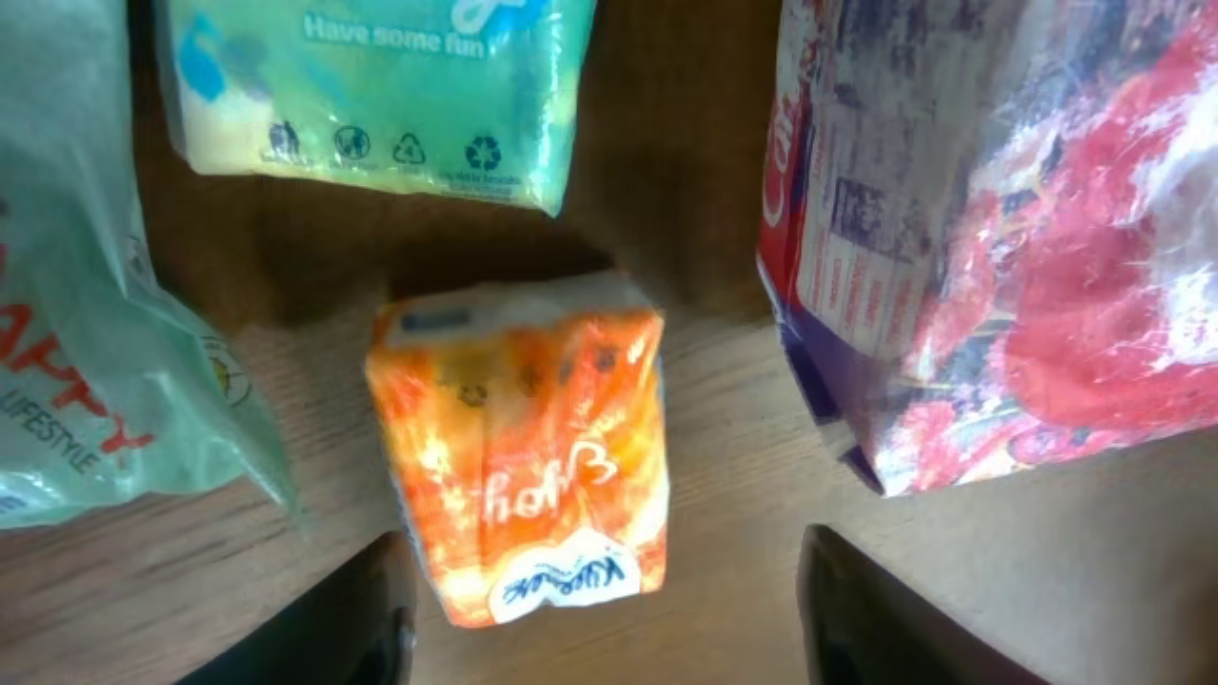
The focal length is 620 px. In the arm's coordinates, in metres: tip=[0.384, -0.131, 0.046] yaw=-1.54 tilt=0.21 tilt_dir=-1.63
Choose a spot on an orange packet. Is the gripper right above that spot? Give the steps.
Orange packet: pixel (514, 368)
Going straight down, the gripper lands at: (579, 459)
Error right in the picture ≈ -0.010 m
Error up in the picture ≈ 0.021 m
Picture right, in the arm's axes = (cos(yaw), sin(yaw)) = (cos(-1.54), sin(-1.54)) = (0.031, -1.000)
Picture up, in the arm's axes = (-sin(yaw), cos(yaw)) = (1.000, 0.031)
Move = error right × picture right + error up × picture up = -0.010 × (0.031, -1.000) + 0.021 × (1.000, 0.031) = (0.021, 0.011) m
Goal = tip + move = (0.384, -0.131) + (0.021, 0.011) = (0.405, -0.120) m
Length of the move = √(0.021² + 0.011²) = 0.024 m
Lined up (within 0.02 m)? 0.024 ≥ 0.02, so no
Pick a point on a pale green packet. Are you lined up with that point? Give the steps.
Pale green packet: pixel (394, 96)
Going straight down, the gripper lands at: (579, 459)
Error right in the picture ≈ -0.024 m
Error up in the picture ≈ 0.066 m
Picture right, in the arm's axes = (cos(yaw), sin(yaw)) = (cos(-1.54), sin(-1.54)) = (0.031, -1.000)
Picture up, in the arm's axes = (-sin(yaw), cos(yaw)) = (1.000, 0.031)
Move = error right × picture right + error up × picture up = -0.024 × (0.031, -1.000) + 0.066 × (1.000, 0.031) = (0.065, 0.026) m
Goal = tip + move = (0.384, -0.131) + (0.065, 0.026) = (0.449, -0.105) m
Length of the move = √(0.065² + 0.026²) = 0.070 m
Lined up (within 0.02 m)? 0.070 ≥ 0.02, so no
